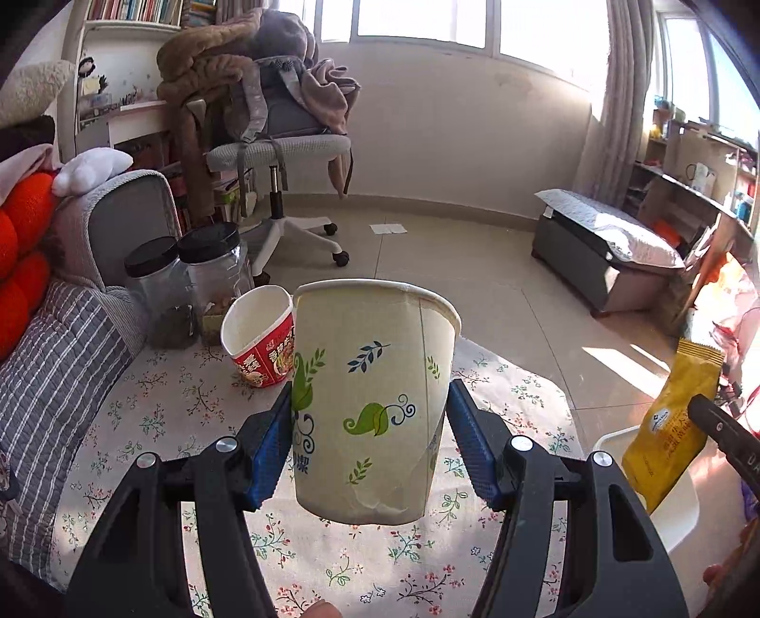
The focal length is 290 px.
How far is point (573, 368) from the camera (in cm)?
72.5
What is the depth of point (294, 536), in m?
0.206
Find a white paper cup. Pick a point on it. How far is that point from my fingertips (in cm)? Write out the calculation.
Where the fingertips would meet: at (374, 391), depth ≈ 13.1 cm
White paper cup: at (373, 344), depth ≈ 9.1 cm
Ahead = object depth - fingertip depth = 9.1 - 13.1 = -4.0 cm
Right of the fingertips ≈ 0.0 cm
Down from the fingertips ≈ -2.6 cm
Straight-line distance = sqrt(ahead^2 + right^2 + down^2) = sqrt((-4.0)^2 + 0.0^2 + (-2.6)^2) = 4.8 cm
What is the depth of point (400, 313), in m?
0.094
